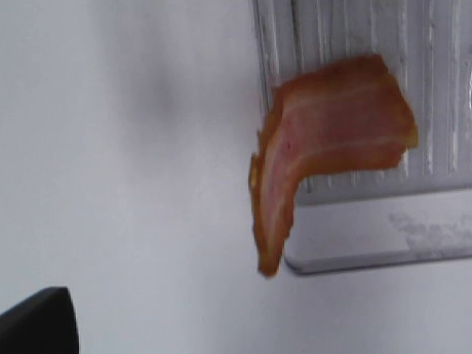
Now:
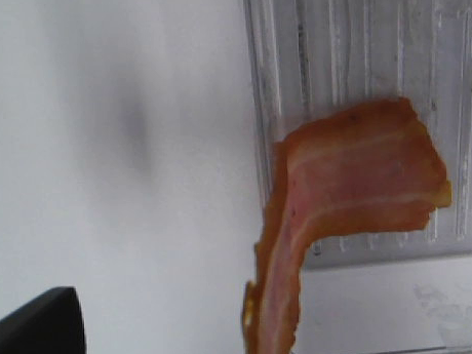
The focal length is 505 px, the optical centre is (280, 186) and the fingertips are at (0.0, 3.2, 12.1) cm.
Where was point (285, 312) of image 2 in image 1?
[281, 210]
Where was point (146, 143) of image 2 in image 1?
[171, 110]
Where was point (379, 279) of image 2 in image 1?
[360, 211]
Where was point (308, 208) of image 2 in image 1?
[301, 148]
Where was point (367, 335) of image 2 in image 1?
[349, 245]
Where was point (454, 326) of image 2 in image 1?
[418, 238]
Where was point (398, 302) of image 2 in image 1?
[375, 224]
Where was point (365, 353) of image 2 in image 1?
[348, 255]
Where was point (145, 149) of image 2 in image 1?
[170, 115]
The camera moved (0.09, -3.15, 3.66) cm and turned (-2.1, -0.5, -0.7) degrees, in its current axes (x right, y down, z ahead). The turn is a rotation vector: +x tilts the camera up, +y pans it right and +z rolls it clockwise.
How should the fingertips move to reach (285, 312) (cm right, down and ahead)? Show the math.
In image 1: (281, 210)
Lens distortion: small
Corrected for the turn = (281, 210) rotated by (2.1, 0.5, 0.7) degrees = (285, 192)
Shift in y = 192 - 312 = -120 px
Pixels from centre = 192 - 186 = 6 px
Depth = (focal length · move down - pixels from centre · move ahead) / shift = (505 · (-3.15) - 6 · 3.66) / (-120) = (-1590.75 - 21.96) / (-120) = -1612.71 / (-120) = 13.4 cm
Right of the camera = (x - centre x) · depth / focal length = (285 - 280) · 13.4 / 505 = 0.1 cm
Down from the camera = (y - centre y) · depth / focal length = (312 - 186) · 13.4 / 505 = 3.3 cm
From the fingertips = (right, down, depth) - fingertips = (0.1, 3.3, 13.4) - (0.0, 3.2, 12.1) = (0.1, 0.1, 1.3) cm
Is that point where the fingertips would close? maybe
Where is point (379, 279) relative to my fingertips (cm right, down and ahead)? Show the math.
In image 1: (360, 211)
Lens distortion: small
Corrected for the turn = (360, 211) rotated by (2.1, 0.5, 0.7) degrees = (364, 193)
Shift in y = 193 - 279 = -86 px
Pixels from centre = 193 - 186 = 7 px
Depth = (focal length · move down - pixels from centre · move ahead) / shift = (505 · (-3.15) - 7 · 3.66) / (-86) = (-1590.75 - 25.62) / (-86) = -1616.37 / (-86) = 18.8 cm
Right of the camera = (x - centre x) · depth / focal length = (379 - 280) · 18.8 / 505 = 3.7 cm
Down from the camera = (y - centre y) · depth / focal length = (279 - 186) · 18.8 / 505 = 3.5 cm
From the fingertips = (right, down, depth) - fingertips = (3.7, 3.5, 18.8) - (0.0, 3.2, 12.1) = (3.7, 0.3, 6.7) cm
Is that point where the fingertips would close? no
